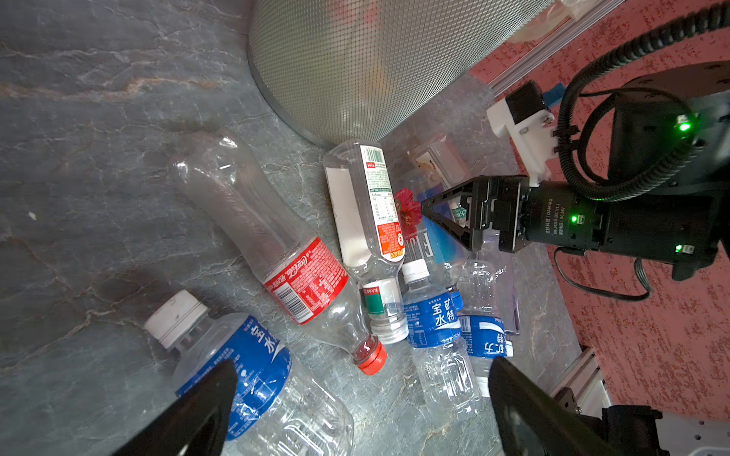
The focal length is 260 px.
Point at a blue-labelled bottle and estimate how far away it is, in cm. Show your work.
Location: (434, 333)
Endpoints: (413, 347), (460, 334)
Size in the image = sqrt((460 - 413)^2 + (347 - 334)^2) = 49 px
True size ≈ 5.4 cm
Depth = focal length * true size / size in the image = 260 * 5.4 / 49 = 28.7 cm
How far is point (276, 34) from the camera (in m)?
0.25
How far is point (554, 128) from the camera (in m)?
0.23
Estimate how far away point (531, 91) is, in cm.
23.8
